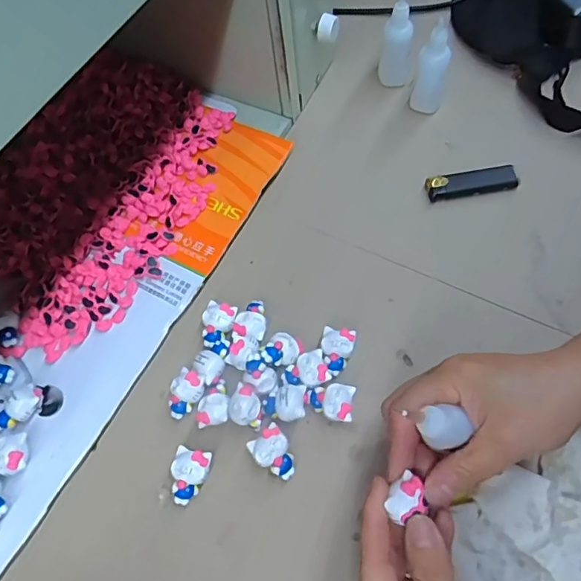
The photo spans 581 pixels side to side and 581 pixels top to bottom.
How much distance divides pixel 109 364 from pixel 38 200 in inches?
6.70

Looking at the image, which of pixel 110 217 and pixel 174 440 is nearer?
pixel 174 440

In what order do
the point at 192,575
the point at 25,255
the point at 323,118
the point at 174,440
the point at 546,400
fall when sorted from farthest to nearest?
the point at 323,118 → the point at 25,255 → the point at 174,440 → the point at 192,575 → the point at 546,400

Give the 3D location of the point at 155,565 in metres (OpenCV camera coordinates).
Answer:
(-0.088, 0.179, 0.343)

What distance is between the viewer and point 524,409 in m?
0.271

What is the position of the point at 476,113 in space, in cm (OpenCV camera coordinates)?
(19.2, -18.3, 50.5)

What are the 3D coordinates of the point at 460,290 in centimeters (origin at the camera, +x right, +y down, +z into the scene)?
(14.1, -0.1, 41.3)

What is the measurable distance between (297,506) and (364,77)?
0.416m

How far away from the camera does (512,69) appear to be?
0.515 metres

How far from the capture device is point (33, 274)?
42.3 centimetres

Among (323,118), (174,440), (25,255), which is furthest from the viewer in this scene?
(323,118)

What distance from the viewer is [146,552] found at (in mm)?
348

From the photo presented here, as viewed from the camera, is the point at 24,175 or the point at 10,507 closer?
the point at 10,507

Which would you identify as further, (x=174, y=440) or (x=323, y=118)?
(x=323, y=118)

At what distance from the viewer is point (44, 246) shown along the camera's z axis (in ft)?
1.417

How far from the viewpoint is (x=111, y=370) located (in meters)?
0.395

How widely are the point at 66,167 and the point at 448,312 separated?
1.216ft

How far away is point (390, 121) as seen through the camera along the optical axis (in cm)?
51.0

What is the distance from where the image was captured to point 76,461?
37.0 cm

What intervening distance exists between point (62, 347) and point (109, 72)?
0.285 metres

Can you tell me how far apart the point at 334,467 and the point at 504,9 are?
49.8 centimetres

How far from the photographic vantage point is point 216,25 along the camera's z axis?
441 millimetres

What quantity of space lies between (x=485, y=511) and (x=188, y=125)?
40.7 centimetres
